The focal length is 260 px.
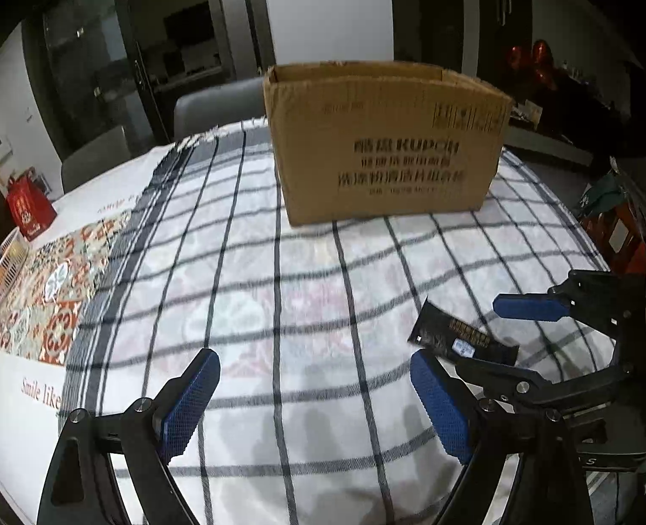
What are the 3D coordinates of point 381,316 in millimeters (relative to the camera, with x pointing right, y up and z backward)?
(47, -43, -202)

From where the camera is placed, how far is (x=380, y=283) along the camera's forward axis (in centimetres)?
22.3

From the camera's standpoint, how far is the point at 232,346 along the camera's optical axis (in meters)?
0.193

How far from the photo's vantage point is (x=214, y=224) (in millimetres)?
296

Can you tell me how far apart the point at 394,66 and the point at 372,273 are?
27.1cm

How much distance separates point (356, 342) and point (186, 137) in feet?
2.268

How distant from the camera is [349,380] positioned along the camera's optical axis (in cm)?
17.1

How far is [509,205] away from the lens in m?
0.291

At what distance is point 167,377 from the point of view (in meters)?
0.174

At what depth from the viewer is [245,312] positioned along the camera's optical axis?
0.213m

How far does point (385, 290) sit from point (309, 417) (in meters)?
0.121

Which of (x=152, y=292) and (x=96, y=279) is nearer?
(x=152, y=292)

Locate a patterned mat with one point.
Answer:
(46,285)

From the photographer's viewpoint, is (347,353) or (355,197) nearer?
(347,353)

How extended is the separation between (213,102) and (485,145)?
0.652m

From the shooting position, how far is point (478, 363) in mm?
117

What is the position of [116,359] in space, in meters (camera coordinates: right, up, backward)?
(-0.203, -0.091, -0.183)

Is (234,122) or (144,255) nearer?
(144,255)
